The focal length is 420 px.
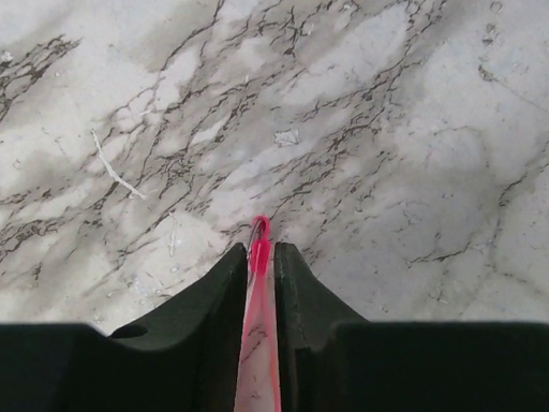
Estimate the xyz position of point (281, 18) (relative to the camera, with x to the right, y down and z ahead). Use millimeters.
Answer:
(3, -92, 205)

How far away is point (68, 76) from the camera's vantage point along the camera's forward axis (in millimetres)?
207

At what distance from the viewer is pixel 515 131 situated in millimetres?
191

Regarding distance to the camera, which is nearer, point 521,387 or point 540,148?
point 521,387

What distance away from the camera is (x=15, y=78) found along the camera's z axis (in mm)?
208

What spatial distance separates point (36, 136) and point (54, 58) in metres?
0.041

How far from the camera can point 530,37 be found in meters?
0.196

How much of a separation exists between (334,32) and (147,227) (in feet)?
0.422

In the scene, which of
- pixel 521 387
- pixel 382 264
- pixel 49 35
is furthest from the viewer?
pixel 49 35

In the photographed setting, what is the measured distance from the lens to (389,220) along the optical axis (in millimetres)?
188

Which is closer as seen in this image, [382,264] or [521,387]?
[521,387]

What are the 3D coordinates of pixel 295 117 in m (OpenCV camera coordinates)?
(0.010, -0.042, 0.197)

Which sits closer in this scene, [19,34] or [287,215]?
[287,215]

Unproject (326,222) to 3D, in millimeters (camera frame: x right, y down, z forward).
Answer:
(23, 7, 190)

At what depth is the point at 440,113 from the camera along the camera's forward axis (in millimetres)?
194

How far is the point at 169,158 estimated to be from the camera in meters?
0.198

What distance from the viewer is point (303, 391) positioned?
5.2 centimetres

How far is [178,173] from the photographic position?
0.197 m

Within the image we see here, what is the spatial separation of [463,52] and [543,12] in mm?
44

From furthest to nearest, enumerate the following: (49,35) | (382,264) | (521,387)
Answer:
(49,35) → (382,264) → (521,387)

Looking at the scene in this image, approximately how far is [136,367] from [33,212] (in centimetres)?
18.4

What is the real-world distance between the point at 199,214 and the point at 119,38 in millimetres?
98

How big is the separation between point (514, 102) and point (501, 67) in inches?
0.72
